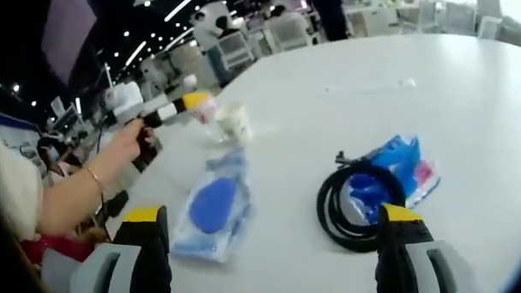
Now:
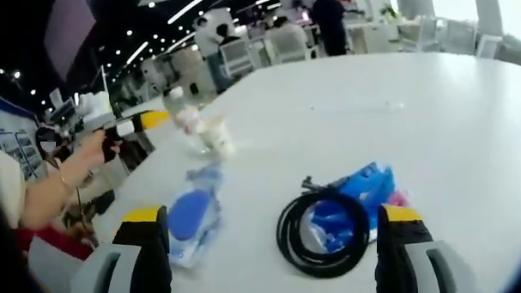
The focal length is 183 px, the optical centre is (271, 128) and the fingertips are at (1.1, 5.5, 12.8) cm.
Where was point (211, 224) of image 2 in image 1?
[241, 212]
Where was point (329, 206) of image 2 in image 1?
[363, 179]
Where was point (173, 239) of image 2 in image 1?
[200, 233]
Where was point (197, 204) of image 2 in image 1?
[223, 194]
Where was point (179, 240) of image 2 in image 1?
[208, 233]
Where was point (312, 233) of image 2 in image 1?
[353, 205]
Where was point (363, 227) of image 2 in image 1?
[400, 198]
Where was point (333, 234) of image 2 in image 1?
[370, 206]
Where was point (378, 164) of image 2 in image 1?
[402, 137]
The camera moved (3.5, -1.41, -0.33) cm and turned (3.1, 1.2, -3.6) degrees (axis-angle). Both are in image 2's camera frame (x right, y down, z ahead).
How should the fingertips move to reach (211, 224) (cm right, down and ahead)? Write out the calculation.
In image 1: (241, 212)
Lens distortion: too large to triangulate
Estimated depth: about 23.8 cm
Right of the camera: about -9.0 cm
Down from the camera: about 14.5 cm
From the fingertips = (right, down, depth) - fingertips = (-9.0, 14.5, 23.8) - (1.1, 5.5, 12.8) = (-10.1, 9.0, 11.0) cm
Would closing now pinch that exact spot? no
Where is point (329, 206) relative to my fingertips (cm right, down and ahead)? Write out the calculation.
In image 1: (363, 179)
Lens distortion: too large to triangulate
Estimated depth: about 19.2 cm
Right of the camera: about 6.8 cm
Down from the camera: about 9.1 cm
From the fingertips = (right, down, depth) - fingertips = (6.8, 9.1, 19.2) - (1.1, 5.5, 12.8) = (5.7, 3.6, 6.4) cm
Would closing now pinch that exact spot? no
